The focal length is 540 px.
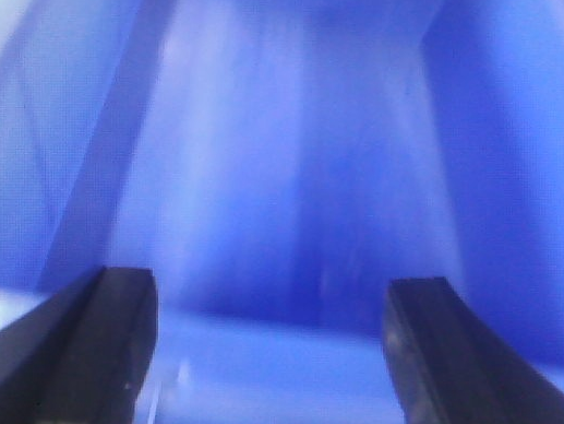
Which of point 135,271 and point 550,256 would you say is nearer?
point 135,271

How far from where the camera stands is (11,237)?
0.291 m

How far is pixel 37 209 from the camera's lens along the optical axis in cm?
32.6

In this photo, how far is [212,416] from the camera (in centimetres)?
22.5

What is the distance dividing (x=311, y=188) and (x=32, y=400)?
378 millimetres

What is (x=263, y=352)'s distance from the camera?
202mm

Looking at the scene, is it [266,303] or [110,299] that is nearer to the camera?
[110,299]

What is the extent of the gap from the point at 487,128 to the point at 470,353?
0.380m

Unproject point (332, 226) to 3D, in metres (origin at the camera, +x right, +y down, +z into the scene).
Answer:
(0.040, 0.012, 0.430)

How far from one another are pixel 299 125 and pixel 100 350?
41.3 centimetres

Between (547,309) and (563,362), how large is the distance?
3.3 centimetres

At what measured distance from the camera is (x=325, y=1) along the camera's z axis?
561 mm

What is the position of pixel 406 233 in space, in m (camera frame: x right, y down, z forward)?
(0.101, 0.017, 0.443)

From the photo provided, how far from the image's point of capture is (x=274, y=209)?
42.6 cm

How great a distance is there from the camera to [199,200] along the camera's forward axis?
1.357 ft

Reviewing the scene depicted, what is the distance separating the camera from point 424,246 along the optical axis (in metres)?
0.440

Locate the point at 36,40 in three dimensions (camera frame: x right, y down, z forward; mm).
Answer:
(-132, -92, 282)

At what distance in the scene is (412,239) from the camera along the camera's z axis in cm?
44.1

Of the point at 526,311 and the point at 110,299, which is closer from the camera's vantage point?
the point at 110,299

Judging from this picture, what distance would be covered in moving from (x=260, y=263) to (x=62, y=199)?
0.146m

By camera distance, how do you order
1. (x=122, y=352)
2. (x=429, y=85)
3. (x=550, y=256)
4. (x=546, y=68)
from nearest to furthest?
(x=122, y=352) → (x=550, y=256) → (x=546, y=68) → (x=429, y=85)

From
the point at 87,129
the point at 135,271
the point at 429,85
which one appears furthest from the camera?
the point at 429,85
